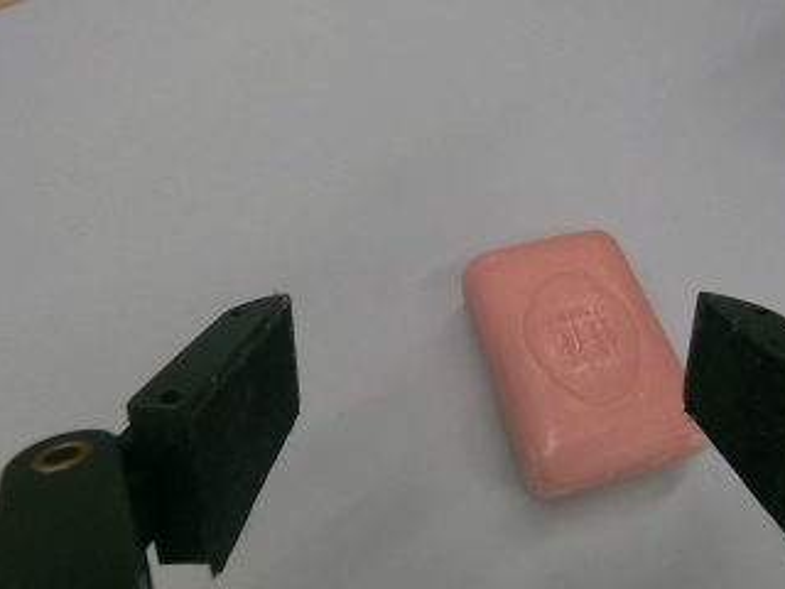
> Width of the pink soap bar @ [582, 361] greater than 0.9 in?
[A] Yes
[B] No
A
